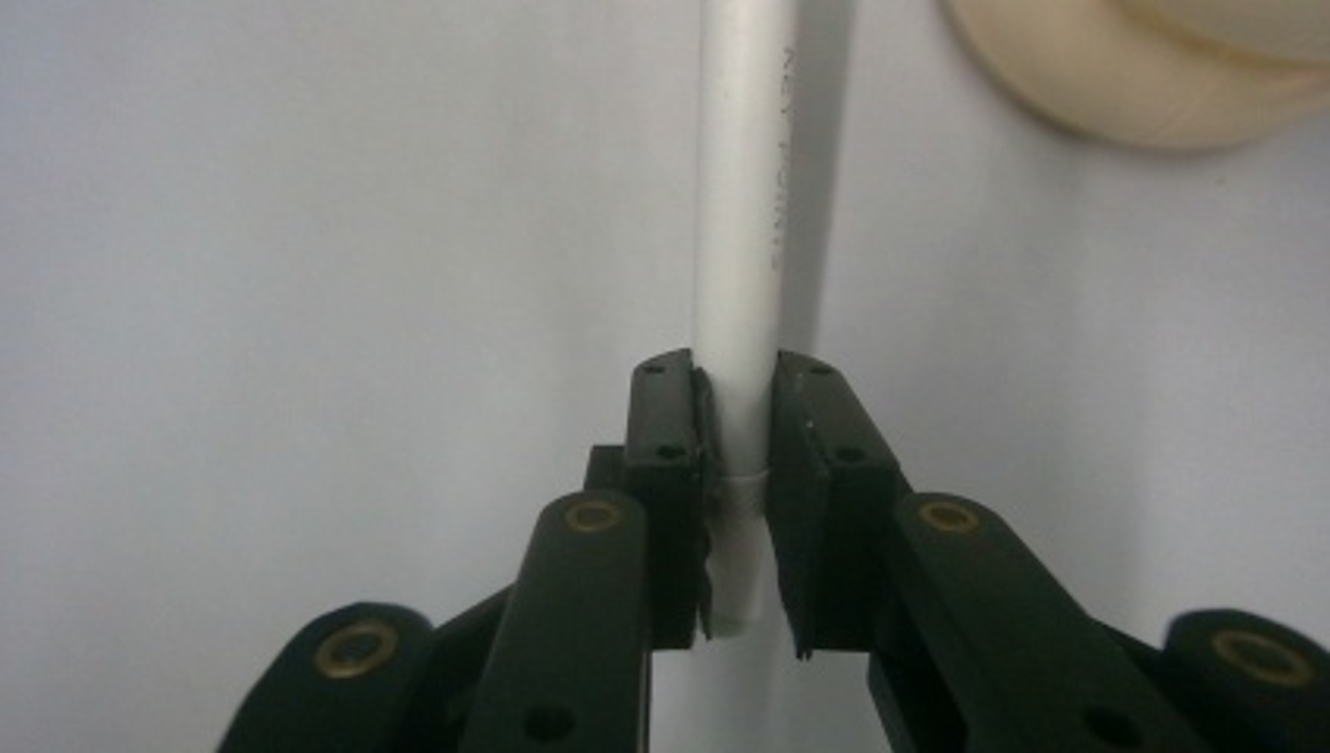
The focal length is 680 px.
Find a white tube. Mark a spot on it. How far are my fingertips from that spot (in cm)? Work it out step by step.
Where the fingertips would meet: at (718, 416), depth ≈ 11.2 cm
White tube: at (751, 315), depth ≈ 8.2 cm
Ahead = object depth − fingertip depth = 8.2 − 11.2 = -3.0 cm
Right of the fingertips ≈ 0.2 cm
Down from the fingertips ≈ -1.4 cm
Straight-line distance = √(ahead² + right² + down²) = √((-3.0)² + 0.2² + (-1.4)²) = 3.3 cm
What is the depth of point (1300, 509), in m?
0.147
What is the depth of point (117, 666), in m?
0.131
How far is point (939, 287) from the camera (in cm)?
14.9
